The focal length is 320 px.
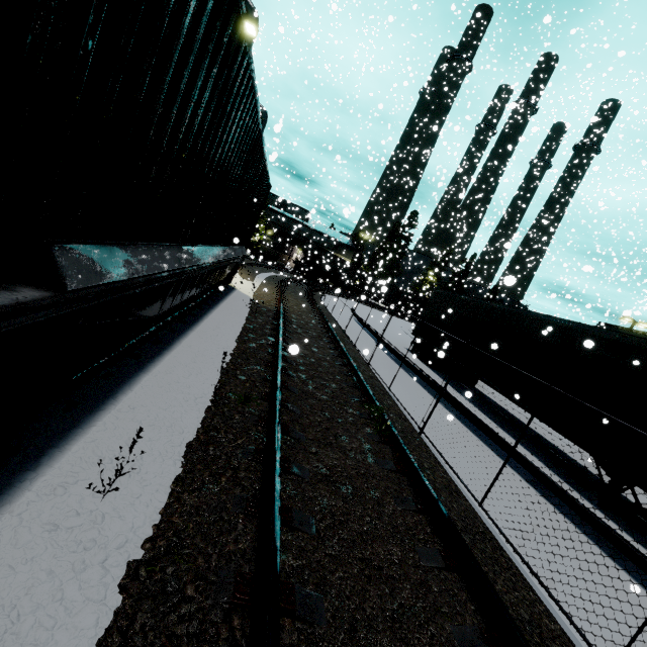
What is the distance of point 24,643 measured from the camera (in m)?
1.55

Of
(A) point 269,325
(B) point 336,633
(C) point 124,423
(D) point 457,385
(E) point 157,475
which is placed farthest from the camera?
(D) point 457,385

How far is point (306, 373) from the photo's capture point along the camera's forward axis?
696cm

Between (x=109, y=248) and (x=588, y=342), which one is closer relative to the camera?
(x=109, y=248)

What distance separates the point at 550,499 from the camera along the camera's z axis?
7.46 meters

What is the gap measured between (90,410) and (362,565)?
2.87m

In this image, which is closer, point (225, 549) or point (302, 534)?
point (225, 549)

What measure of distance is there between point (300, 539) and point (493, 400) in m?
13.9

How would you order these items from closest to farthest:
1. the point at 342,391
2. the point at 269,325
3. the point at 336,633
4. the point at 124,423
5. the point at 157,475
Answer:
the point at 336,633, the point at 157,475, the point at 124,423, the point at 342,391, the point at 269,325

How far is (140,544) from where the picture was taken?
226 centimetres

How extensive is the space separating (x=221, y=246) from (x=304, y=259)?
3482 cm

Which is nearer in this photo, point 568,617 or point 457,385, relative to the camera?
point 568,617

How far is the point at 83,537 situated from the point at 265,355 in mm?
4814

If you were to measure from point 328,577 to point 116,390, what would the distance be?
2781mm

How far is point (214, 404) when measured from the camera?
4.34m

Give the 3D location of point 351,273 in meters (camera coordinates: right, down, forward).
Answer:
(4.07, -7.32, 47.34)

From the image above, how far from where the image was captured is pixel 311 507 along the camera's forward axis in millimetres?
3213

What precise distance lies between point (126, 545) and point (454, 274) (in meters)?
70.5

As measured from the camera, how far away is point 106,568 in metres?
2.02

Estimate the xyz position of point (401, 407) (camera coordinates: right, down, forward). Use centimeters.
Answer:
(195, 211, 807)

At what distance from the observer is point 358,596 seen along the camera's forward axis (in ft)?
8.29

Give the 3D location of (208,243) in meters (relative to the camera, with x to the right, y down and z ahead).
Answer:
(-2.05, -1.43, 5.77)

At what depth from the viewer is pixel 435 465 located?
5.55m
